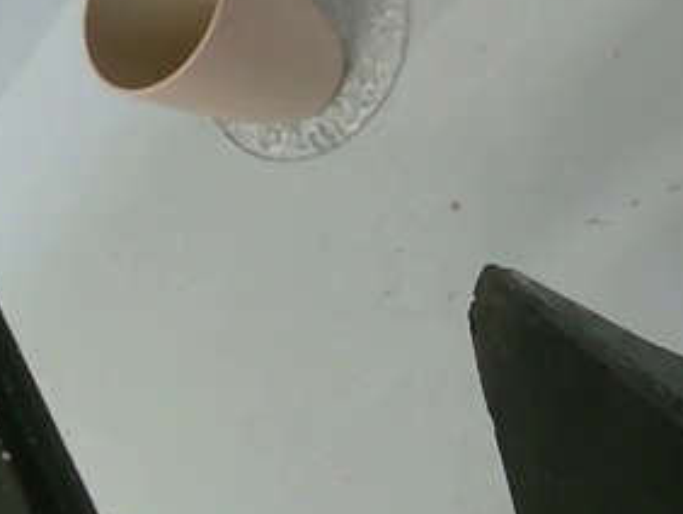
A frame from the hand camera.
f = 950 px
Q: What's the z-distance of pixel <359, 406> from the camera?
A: around 0.419 meters
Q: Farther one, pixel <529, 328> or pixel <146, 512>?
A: pixel <146, 512>
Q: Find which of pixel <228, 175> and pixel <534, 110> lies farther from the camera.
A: pixel <228, 175>
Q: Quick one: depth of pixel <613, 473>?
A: around 0.107 meters
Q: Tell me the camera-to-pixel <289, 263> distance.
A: around 0.446 meters
